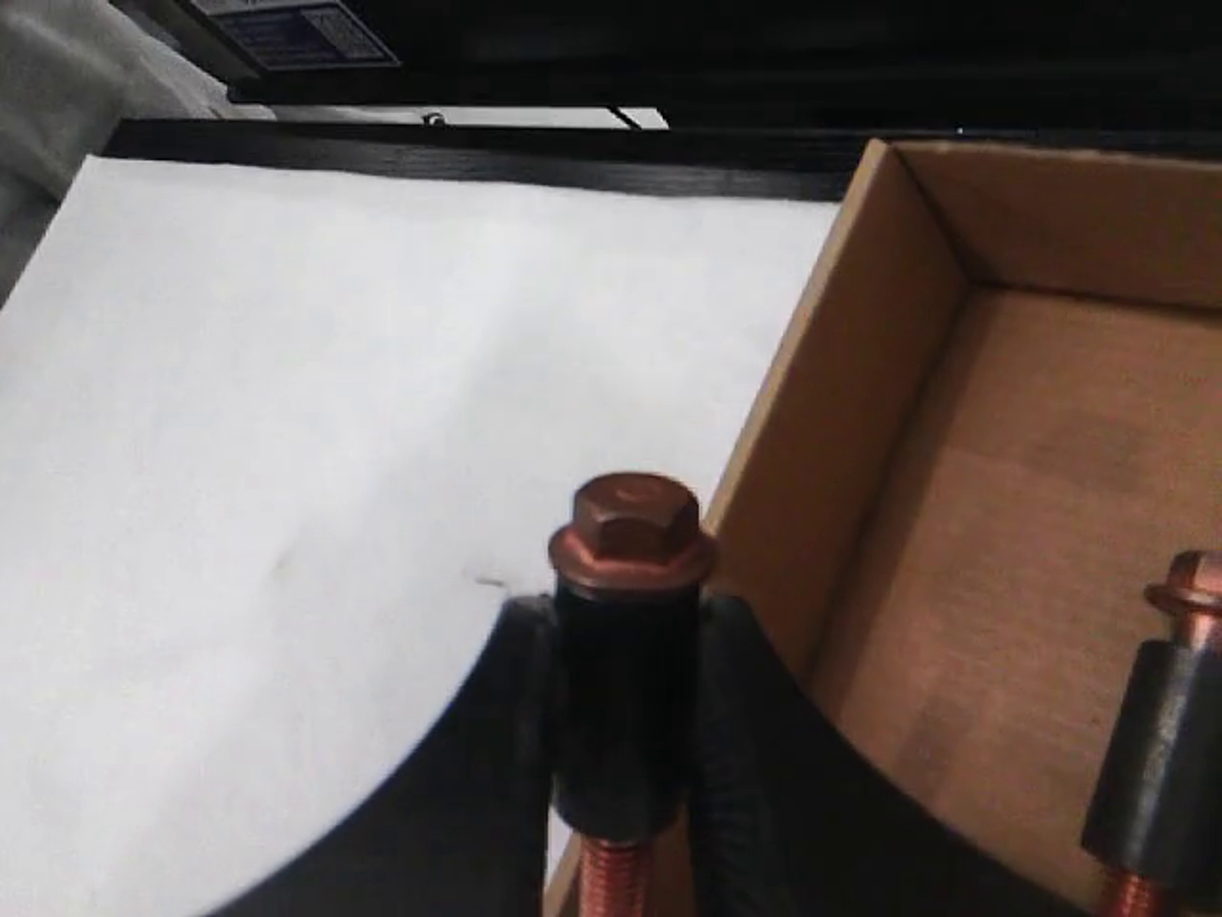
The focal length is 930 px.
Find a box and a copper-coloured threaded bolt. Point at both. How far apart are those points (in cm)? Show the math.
Box: pixel (978, 453), depth ≈ 19.1 cm
Copper-coloured threaded bolt: pixel (613, 868), depth ≈ 11.6 cm
Offset across the image ≈ 8.8 cm
Depth offset = 19.1 - 11.6 = 7.5 cm
Distance = sqrt(offset across the image^2 + depth offset^2) = sqrt(8.8^2 + 7.5^2) = 11.6 cm
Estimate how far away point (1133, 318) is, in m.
0.187
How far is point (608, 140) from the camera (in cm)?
29.4
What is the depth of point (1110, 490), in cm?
17.5
